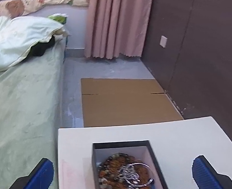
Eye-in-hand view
| the small white table at (205, 140) compared to point (158, 159), nearer | point (158, 159) |
| shallower of point (219, 114) and point (140, 171) | point (140, 171) |
| estimated depth of point (225, 78) (inches) | 32.0 |
| which farther point (106, 22) vs point (3, 75) | point (106, 22) |
| camera range to point (82, 62) (inches) | 69.8 |
| point (219, 114) → the small white table at (205, 140) length (inches) | 22.4 |
